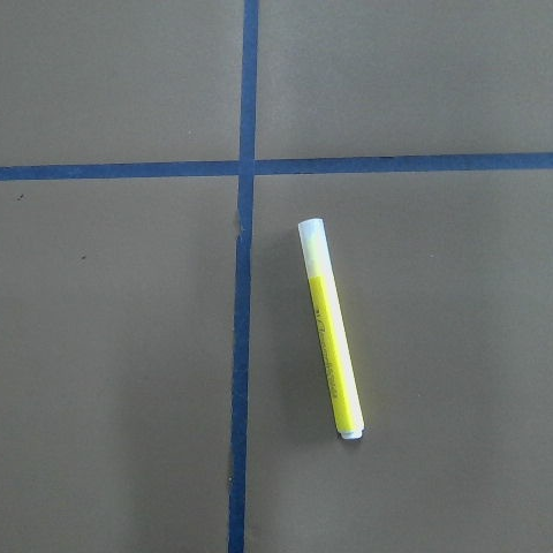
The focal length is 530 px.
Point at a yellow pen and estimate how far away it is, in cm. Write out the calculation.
Position in the image: (331, 328)
Edges: (308, 220), (352, 438)
Apparent size = √((352 − 308)² + (438 − 220)²) = 222 px
True size ≈ 13.2 cm
Depth = focal length × true size / apparent size = 530 × 13.2 / 222 = 31.5 cm
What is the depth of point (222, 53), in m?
0.363
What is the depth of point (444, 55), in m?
0.338
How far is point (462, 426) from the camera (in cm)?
31.3
